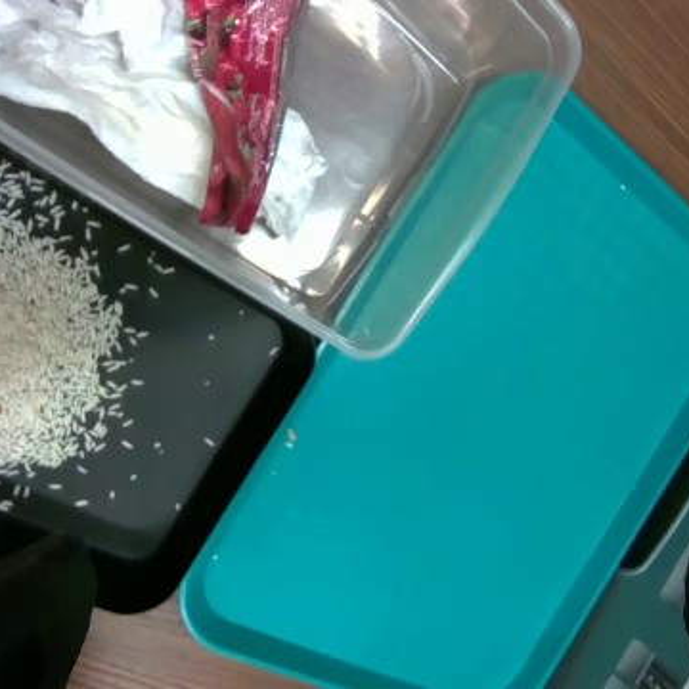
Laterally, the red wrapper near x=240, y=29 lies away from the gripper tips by 2.8 inches left.
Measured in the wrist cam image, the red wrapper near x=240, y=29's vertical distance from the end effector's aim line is 3.1 inches up.
